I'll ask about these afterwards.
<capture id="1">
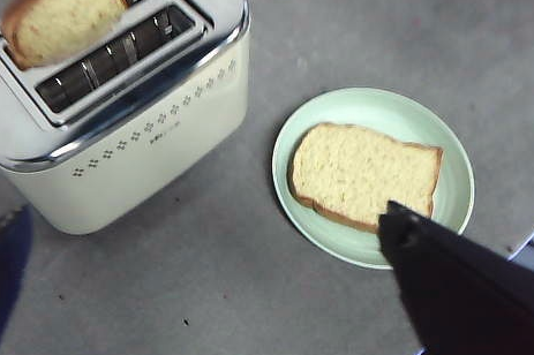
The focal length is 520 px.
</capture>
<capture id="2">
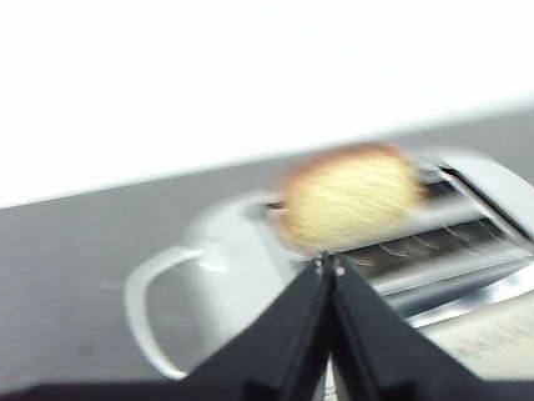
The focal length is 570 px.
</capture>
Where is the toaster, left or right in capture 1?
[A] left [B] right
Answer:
[A] left
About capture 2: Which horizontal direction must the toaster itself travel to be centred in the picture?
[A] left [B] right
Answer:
[A] left
